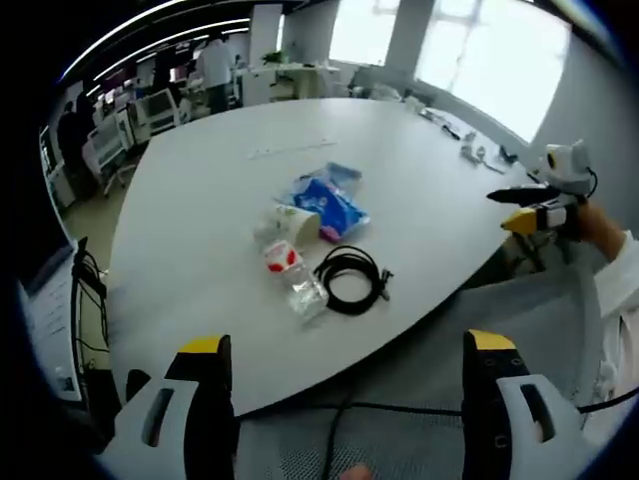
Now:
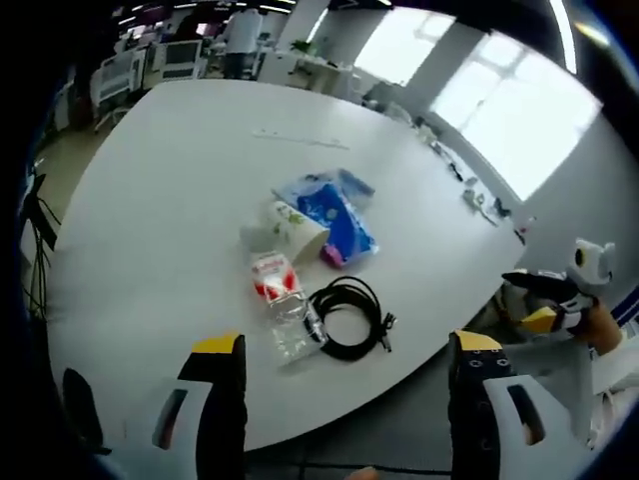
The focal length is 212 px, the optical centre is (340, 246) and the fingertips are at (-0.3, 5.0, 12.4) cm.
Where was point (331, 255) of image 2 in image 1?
[328, 233]
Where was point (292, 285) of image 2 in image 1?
[293, 261]
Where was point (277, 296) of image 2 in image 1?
[281, 270]
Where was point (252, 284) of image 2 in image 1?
[268, 270]
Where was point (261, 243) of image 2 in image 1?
[268, 238]
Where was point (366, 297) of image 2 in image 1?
[363, 260]
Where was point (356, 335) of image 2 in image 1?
[360, 292]
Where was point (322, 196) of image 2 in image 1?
[313, 189]
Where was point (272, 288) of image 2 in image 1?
[279, 266]
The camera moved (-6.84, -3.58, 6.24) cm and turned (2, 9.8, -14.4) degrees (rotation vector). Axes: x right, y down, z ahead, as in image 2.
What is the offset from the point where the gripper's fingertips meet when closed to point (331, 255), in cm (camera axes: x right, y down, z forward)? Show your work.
Same point in image 1: (328, 233)
Lens distortion: small
With the camera's turn undone = (328, 233) rotated by (-2, -9.8, 14.4) degrees = (294, 233)
Disparity in x = 294 - 331 = -37 px
Pixels from centre = 294 - 340 = -46 px
Depth = (focal length * move right - pixels from centre * move ahead) / disparity = (212 * (-6.84) - (-46) * 6.24) / (-37) = (-1450.08 - (-287.04)) / (-37) = -1163.04 / (-37) = 31.4 cm
Right of the camera = (x - centre x) * depth / focal length = (331 - 340) * 31.4 / 212 = -1.3 cm
Down from the camera = (y - centre y) * depth / focal length = (255 - 246) * 31.4 / 212 = 1.3 cm
From the fingertips = (right, down, depth) - fingertips = (-1.3, 1.3, 31.4) - (-0.3, 5.0, 12.4) = (-1.0, -3.7, 19.0) cm
Between the fingers? no
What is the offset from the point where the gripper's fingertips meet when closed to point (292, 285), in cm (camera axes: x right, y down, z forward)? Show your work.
Same point in image 1: (293, 261)
Lens distortion: small
With the camera's turn undone = (293, 261) rotated by (-2, -9.8, 14.4) degrees = (250, 252)
Disparity in x = 250 - 292 = -42 px
Pixels from centre = 250 - 340 = -90 px
Depth = (focal length * move right - pixels from centre * move ahead) / disparity = (212 * (-6.84) - (-90) * 6.24) / (-42) = (-1450.08 - (-561.6)) / (-42) = -888.48 / (-42) = 21.2 cm
Right of the camera ≈ -5.0 cm
Down from the camera ≈ 4.0 cm
From the fingertips = (right, down, depth) - fingertips = (-5.0, 4.0, 21.2) - (-0.3, 5.0, 12.4) = (-4.7, -1.0, 8.8) cm
Between the fingers? no
